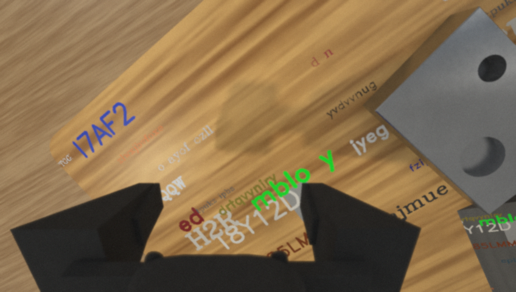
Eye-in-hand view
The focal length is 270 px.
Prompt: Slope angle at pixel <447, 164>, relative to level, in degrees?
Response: 0

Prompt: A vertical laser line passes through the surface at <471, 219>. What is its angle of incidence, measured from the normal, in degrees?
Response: 24

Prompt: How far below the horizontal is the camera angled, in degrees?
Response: 73

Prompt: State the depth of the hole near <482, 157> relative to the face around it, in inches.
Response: 0.2

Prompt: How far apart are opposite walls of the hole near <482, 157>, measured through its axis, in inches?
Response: 0.8

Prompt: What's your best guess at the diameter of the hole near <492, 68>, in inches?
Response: 0.5

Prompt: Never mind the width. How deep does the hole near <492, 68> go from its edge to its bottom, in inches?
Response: 0.4

